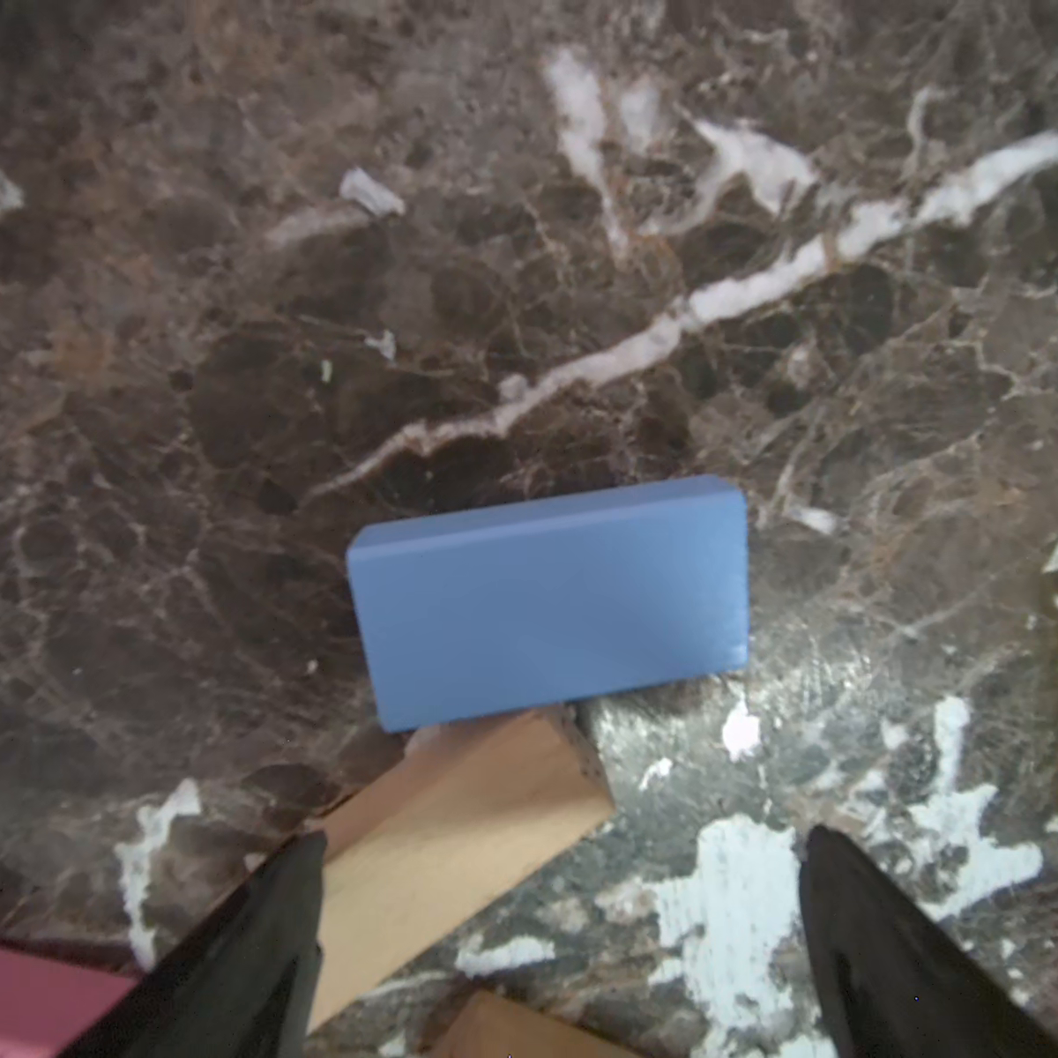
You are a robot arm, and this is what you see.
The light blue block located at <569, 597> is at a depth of 91 millimetres.
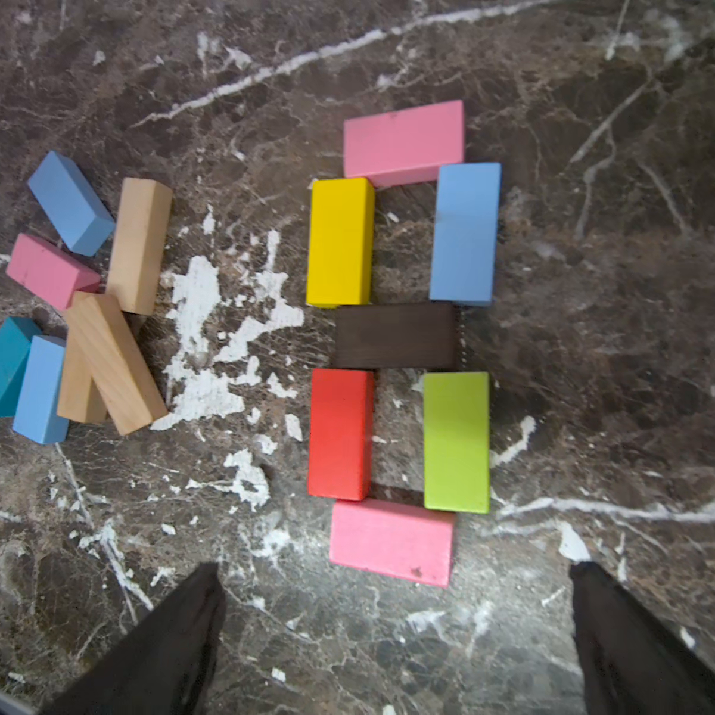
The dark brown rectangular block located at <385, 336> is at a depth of 197 millimetres.
